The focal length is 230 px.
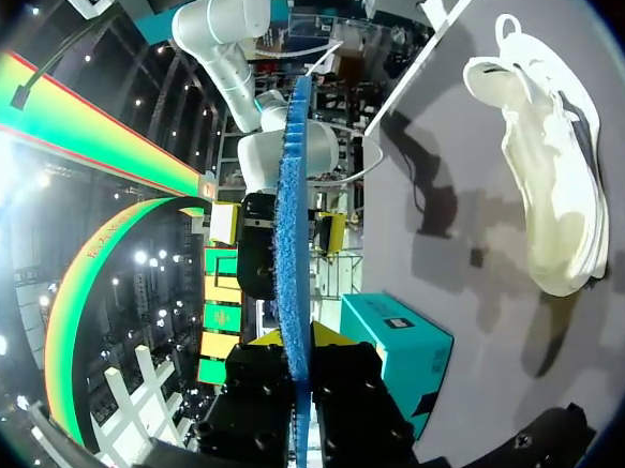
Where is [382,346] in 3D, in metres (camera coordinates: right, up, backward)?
(0.114, -0.184, -0.328)

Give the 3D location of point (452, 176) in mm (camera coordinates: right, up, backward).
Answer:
(263, 111, -359)

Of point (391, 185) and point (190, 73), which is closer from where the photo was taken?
point (391, 185)

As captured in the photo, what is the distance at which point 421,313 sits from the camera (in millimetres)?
445

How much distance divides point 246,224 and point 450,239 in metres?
0.36

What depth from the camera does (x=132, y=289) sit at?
379.1cm

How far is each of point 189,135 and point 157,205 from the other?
2072 millimetres

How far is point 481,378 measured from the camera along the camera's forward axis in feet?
0.73

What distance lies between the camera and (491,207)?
0.26m

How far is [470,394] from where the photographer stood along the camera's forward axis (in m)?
0.23

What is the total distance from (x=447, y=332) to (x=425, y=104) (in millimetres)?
501

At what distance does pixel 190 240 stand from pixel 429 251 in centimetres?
659.4

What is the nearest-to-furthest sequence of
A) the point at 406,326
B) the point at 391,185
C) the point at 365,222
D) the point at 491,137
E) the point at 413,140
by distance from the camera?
the point at 491,137 < the point at 406,326 < the point at 413,140 < the point at 391,185 < the point at 365,222

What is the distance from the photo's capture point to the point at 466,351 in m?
0.28

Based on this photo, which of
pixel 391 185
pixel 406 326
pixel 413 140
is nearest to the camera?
pixel 406 326

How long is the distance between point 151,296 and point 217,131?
4887mm

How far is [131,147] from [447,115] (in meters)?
4.87

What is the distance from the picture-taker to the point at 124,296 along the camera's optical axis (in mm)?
3531

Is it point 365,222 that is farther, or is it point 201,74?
point 201,74

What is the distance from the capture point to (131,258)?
382.3cm

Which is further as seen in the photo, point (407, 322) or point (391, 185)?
point (391, 185)

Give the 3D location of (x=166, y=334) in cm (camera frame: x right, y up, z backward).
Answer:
(-392.2, -266.3, -472.6)

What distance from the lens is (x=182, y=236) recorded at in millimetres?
5594
